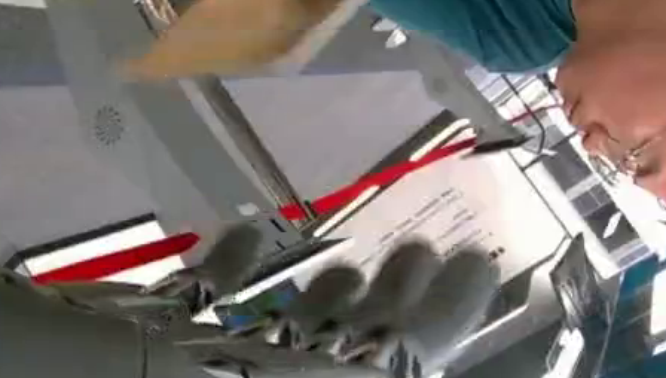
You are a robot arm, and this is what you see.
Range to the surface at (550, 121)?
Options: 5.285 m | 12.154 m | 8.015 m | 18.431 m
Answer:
5.285 m
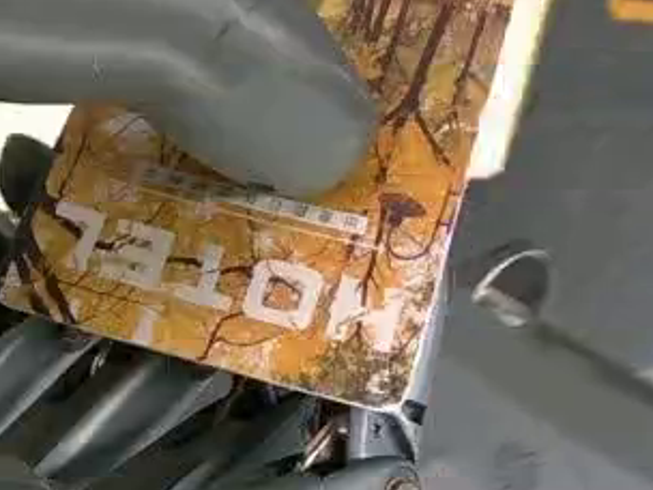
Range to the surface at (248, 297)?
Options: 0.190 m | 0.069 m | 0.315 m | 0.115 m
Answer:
0.115 m
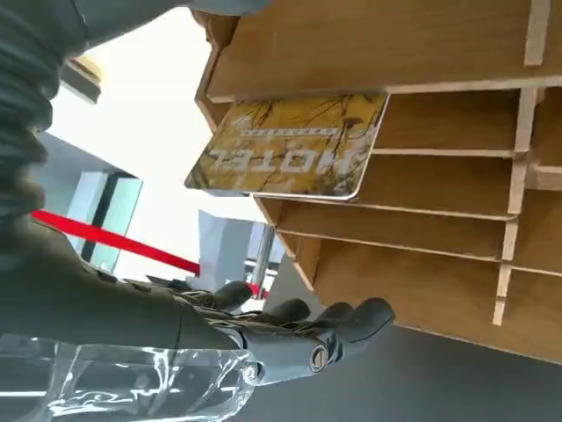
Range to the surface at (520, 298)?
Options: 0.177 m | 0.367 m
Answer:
0.177 m
